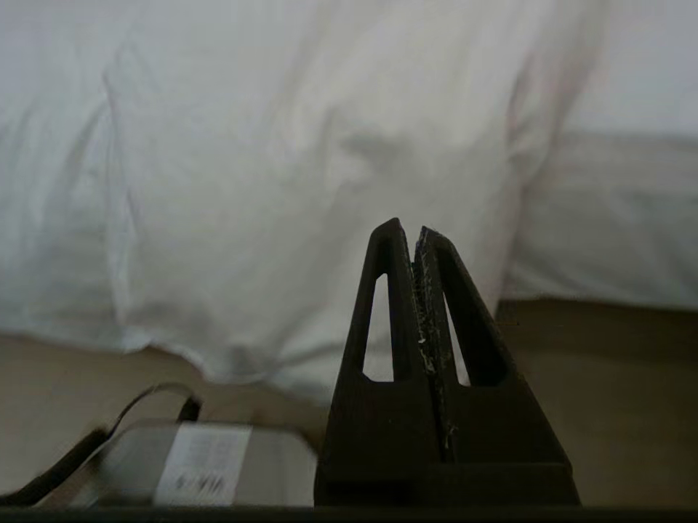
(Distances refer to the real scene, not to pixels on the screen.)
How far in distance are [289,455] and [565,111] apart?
1.625 feet

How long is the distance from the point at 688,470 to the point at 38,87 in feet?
3.400

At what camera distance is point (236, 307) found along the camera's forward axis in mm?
466

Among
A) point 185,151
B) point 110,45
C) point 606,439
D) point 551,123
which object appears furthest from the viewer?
point 606,439

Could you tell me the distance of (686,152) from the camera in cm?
36.5

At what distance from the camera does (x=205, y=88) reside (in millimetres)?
415

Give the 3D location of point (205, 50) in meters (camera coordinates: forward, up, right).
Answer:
(0.416, 0.183, -0.124)

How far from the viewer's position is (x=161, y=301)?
1.663 feet

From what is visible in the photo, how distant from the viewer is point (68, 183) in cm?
57.3

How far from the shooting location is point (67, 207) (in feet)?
1.923

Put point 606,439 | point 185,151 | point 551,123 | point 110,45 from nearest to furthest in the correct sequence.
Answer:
point 551,123, point 185,151, point 110,45, point 606,439

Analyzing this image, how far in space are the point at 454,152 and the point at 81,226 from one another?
47.6 centimetres

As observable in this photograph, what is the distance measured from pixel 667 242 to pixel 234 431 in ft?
1.809

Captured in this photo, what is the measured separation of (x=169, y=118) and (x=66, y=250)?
30.4 centimetres

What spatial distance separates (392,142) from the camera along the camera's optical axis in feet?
1.229

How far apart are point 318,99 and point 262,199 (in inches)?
3.79

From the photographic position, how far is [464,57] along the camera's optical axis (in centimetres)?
36.3

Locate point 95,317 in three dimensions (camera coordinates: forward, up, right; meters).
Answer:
(0.727, -0.083, -0.377)

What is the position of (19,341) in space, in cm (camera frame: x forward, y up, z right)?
(110.7, -18.2, -74.1)

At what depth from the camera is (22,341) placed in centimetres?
110.5

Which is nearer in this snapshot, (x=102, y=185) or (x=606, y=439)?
(x=102, y=185)

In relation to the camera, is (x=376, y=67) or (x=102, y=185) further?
(x=102, y=185)

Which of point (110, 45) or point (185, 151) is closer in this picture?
point (185, 151)
